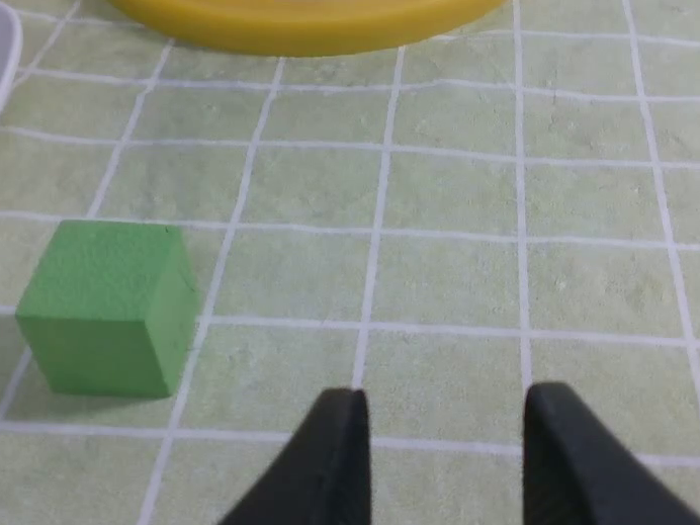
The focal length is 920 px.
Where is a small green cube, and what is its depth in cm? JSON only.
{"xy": [107, 308], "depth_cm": 23.8}
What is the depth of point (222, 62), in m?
0.377
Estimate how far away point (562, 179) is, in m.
0.325
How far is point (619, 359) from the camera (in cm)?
26.9
